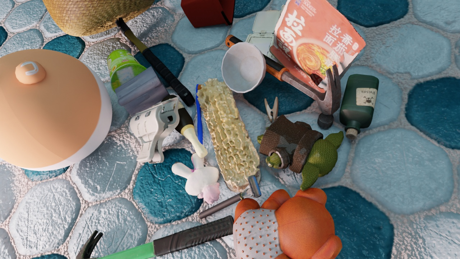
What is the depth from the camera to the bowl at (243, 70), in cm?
71.1
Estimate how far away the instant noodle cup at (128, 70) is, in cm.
84.8
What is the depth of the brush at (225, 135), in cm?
69.9
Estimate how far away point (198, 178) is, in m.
0.651
